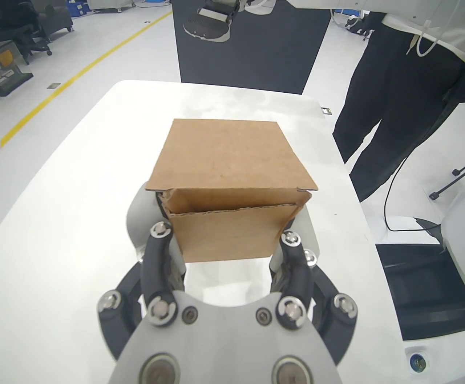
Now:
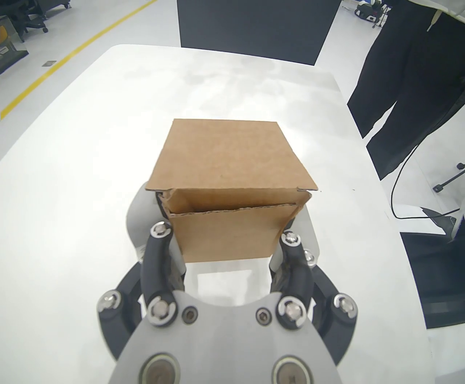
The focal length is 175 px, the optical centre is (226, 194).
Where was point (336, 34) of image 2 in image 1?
[327, 49]
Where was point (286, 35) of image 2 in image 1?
[277, 59]
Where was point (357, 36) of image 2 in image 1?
[347, 51]
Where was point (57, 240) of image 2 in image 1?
[76, 268]
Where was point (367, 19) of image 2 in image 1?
[358, 32]
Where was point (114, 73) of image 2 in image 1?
[120, 110]
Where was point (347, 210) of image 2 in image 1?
[329, 233]
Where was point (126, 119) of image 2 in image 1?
[133, 154]
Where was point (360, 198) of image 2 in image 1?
[341, 222]
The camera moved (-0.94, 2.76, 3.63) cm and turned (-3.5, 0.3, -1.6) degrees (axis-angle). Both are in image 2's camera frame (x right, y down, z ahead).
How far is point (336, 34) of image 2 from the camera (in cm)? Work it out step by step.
Same point in image 1: (327, 49)
Lens distortion: too large to triangulate
Estimated depth ≈ 270.4 cm
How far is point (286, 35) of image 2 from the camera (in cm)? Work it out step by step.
Same point in image 1: (277, 59)
Lens distortion: too large to triangulate
Estimated depth ≈ 80.3 cm
